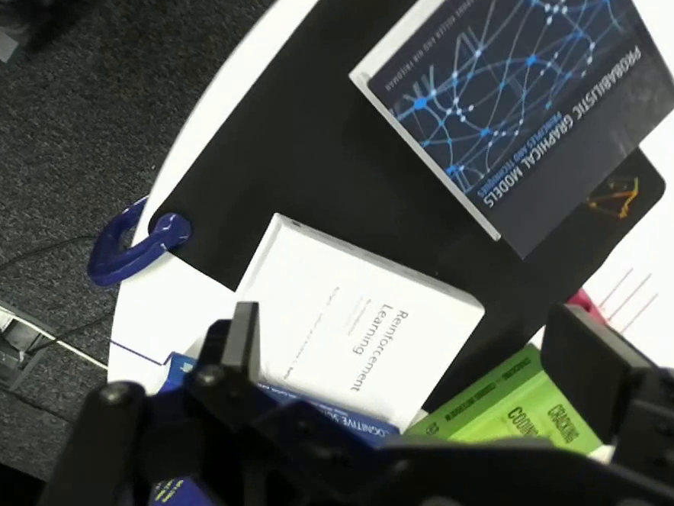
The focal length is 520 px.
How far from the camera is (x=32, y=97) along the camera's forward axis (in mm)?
996

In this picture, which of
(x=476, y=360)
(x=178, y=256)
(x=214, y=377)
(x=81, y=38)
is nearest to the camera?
(x=214, y=377)

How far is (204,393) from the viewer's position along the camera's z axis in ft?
0.346

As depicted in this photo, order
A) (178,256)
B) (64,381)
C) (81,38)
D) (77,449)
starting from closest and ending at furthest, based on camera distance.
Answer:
(77,449)
(178,256)
(81,38)
(64,381)

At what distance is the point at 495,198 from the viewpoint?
48.9 cm

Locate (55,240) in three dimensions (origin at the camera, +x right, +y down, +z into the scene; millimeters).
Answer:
(-623, -27, 1109)

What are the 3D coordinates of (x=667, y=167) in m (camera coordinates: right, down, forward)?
(0.351, -0.091, 0.587)

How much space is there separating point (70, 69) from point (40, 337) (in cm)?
61.4

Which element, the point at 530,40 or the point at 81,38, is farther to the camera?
the point at 81,38

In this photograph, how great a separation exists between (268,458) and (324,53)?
1.318ft

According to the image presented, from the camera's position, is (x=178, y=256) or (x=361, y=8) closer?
(x=361, y=8)

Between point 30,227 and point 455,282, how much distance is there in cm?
94.7

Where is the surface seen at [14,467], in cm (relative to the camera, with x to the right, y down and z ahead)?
(-82.5, 54.9, 127.3)

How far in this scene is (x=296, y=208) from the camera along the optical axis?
47.8 cm

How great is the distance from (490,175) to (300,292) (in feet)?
0.658

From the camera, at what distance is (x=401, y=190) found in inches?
19.82

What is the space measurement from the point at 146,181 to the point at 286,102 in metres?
0.778

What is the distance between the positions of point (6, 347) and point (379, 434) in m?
1.058

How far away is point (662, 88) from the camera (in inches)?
19.84

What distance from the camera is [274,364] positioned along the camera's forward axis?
0.500 metres

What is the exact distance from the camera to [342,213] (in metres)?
0.494

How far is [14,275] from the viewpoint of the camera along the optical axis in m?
1.107

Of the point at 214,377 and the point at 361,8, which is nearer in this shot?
the point at 214,377
